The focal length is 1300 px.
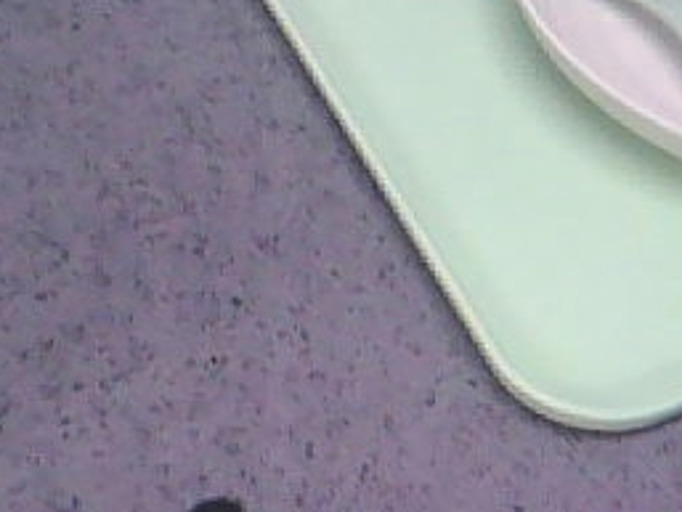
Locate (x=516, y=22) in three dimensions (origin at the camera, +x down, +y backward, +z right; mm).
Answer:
(-79, -441, 59)

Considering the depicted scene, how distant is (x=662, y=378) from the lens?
1.135 ft

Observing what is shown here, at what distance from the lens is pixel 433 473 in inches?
13.14

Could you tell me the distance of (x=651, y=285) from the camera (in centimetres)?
36.8

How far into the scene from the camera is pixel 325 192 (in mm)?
398

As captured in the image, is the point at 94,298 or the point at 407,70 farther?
the point at 407,70

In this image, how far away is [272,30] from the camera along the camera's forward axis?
0.446 m

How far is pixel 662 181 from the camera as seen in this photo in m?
0.394

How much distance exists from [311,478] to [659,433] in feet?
0.305

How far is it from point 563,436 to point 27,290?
6.09 inches

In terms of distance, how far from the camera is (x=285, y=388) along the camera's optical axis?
1.157 ft

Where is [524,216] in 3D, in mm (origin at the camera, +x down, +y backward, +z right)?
(-12, -386, 55)

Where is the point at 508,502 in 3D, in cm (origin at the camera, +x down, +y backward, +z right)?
(6.3, -32.8, 4.2)

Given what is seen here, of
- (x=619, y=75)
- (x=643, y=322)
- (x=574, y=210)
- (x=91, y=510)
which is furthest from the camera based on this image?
(x=619, y=75)

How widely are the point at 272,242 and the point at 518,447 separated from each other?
9.8 centimetres

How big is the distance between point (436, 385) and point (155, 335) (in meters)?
0.079

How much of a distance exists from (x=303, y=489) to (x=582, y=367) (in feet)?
0.271

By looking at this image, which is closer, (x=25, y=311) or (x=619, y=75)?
(x=25, y=311)

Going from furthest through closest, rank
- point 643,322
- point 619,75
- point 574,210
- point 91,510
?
point 619,75 > point 574,210 > point 643,322 > point 91,510

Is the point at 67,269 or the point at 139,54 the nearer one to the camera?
the point at 67,269

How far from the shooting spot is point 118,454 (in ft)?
1.120

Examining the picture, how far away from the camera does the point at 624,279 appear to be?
370mm

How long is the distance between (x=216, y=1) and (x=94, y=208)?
0.098 metres
